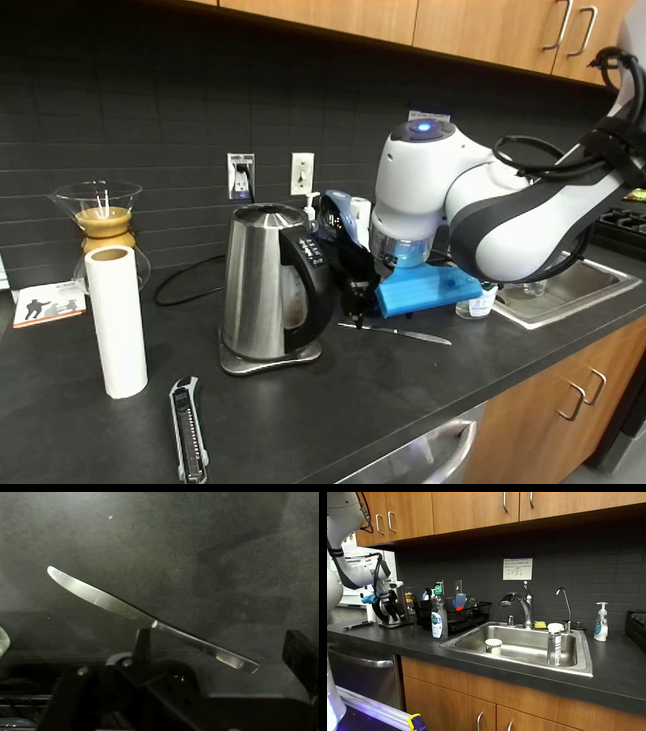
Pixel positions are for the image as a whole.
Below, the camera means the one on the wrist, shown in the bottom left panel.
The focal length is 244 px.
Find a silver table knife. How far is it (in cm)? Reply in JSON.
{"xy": [120, 606], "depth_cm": 22.4}
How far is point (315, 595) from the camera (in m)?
0.196
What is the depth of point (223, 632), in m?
0.230
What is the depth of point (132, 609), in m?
0.225
